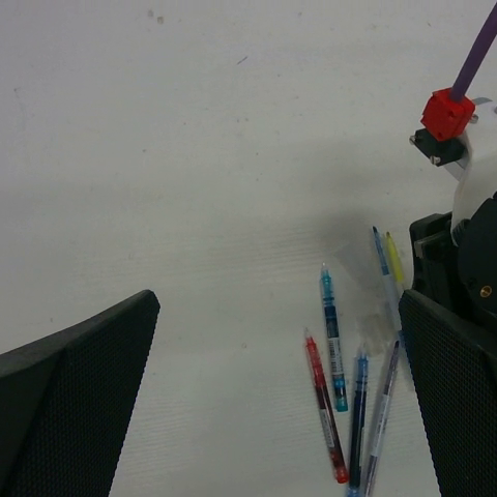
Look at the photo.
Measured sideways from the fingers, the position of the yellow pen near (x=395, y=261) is 3.8 inches right.
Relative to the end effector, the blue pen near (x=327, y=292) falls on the right.
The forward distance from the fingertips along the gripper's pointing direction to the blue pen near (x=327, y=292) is 4.8 inches.
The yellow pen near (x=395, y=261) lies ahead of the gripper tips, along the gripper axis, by 5.9 inches.
